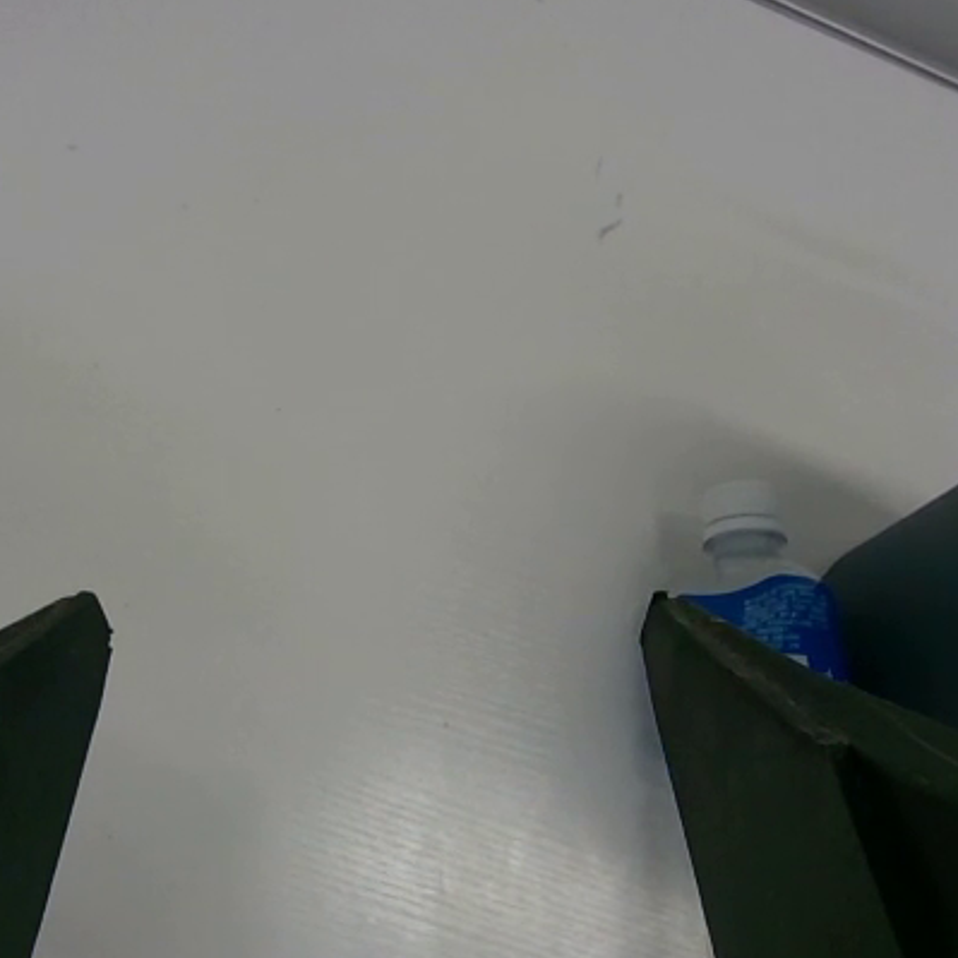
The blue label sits 0.24 meters from the gripper's fingertips.
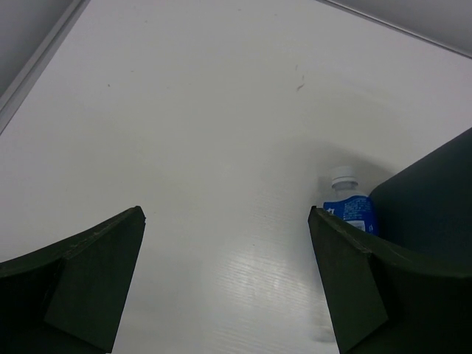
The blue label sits 0.23 meters from the gripper's fingertips.
